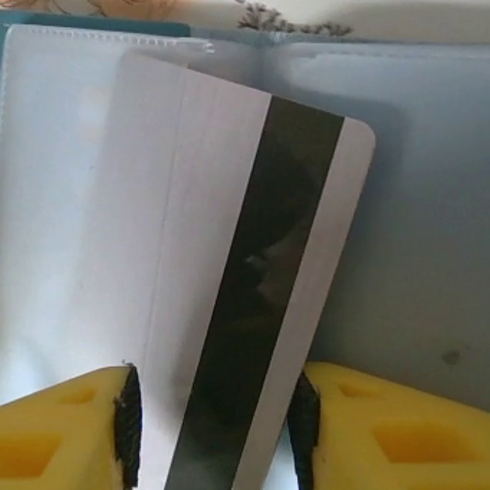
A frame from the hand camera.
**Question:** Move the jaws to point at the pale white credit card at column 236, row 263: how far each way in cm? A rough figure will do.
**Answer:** 0 cm right / 2 cm up

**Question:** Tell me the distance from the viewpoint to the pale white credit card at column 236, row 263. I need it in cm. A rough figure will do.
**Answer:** 9 cm

